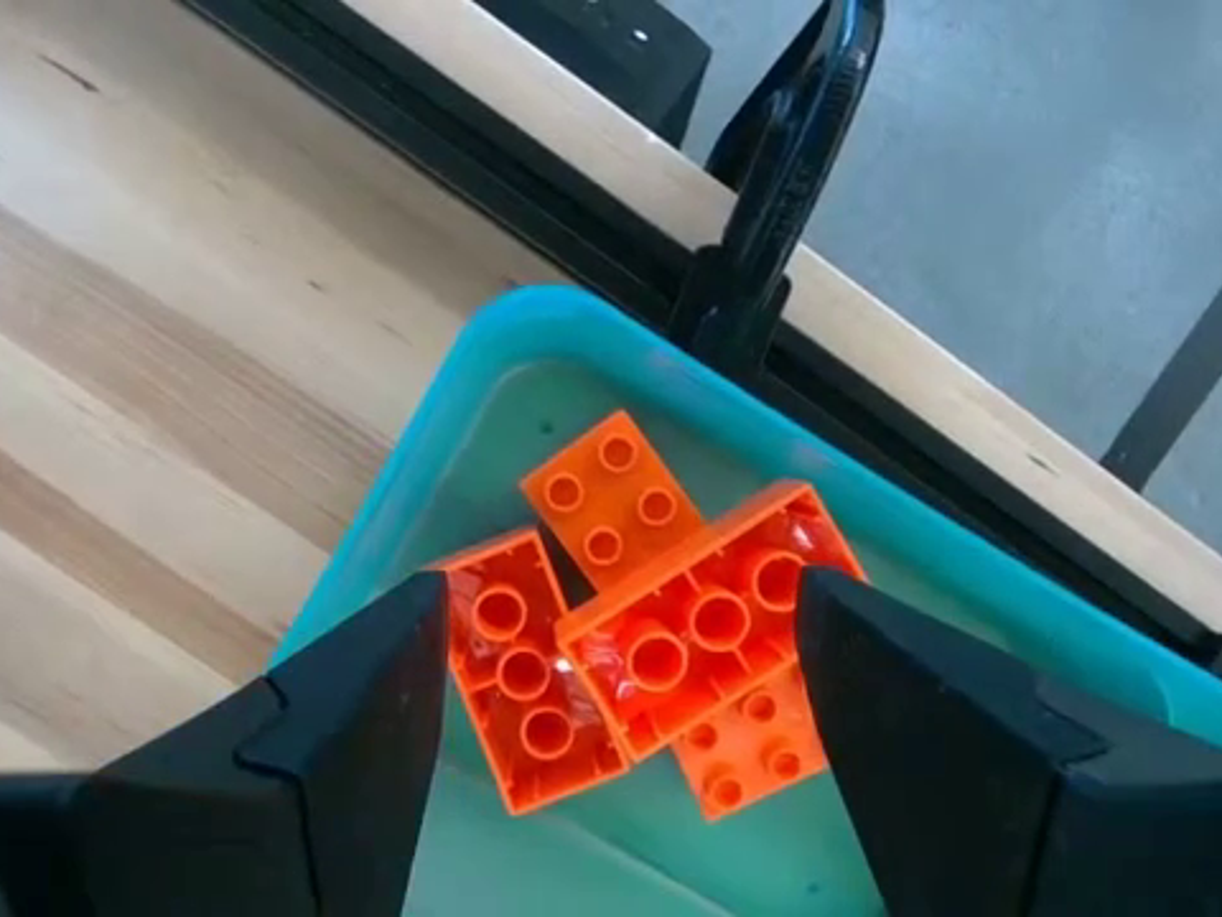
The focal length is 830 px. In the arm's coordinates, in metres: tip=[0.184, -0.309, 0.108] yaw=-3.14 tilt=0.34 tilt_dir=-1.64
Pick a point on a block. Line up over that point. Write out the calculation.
Block: at (607, 497)
Spot straight below the gripper: (587, 530)
Offset right in the image ≈ 0.005 m
Offset up in the image ≈ 0.008 m
Image right, in the arm's axes = (cos(yaw), sin(yaw)) = (cos(-3.14), sin(-3.14)) = (-1.000, -0.002)
Image up, in the arm's axes = (-sin(yaw), cos(yaw)) = (0.002, -1.000)
Move = offset right × image right + offset up × image up = 0.005 × (-1.000, -0.002) + 0.008 × (0.002, -1.000) = (-0.005, -0.008) m
Goal = tip + move = (0.184, -0.309) + (-0.005, -0.008) = (0.179, -0.317) m
Length of the move = √((-0.005)² + (-0.008)²) = 0.009 m
Lined up to begin with (within 0.02 m)? 0.009 < 0.02, so yes
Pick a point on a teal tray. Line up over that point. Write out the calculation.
Teal tray: at (619, 852)
Spot straight below the gripper: (587, 530)
Offset right in the image ≈ 0.012 m
Offset up in the image ≈ -0.093 m
Image right, in the arm's axes = (cos(yaw), sin(yaw)) = (cos(-3.14), sin(-3.14)) = (-1.000, -0.002)
Image up, in the arm's axes = (-sin(yaw), cos(yaw)) = (0.002, -1.000)
Move = offset right × image right + offset up × image up = 0.012 × (-1.000, -0.002) + (-0.093) × (0.002, -1.000) = (-0.012, 0.093) m
Goal = tip + move = (0.184, -0.309) + (-0.012, 0.093) = (0.172, -0.216) m
Length of the move = √((-0.012)² + 0.093²) = 0.094 m
Lined up to begin with (within 0.02 m)? 0.094 ≥ 0.02, so no
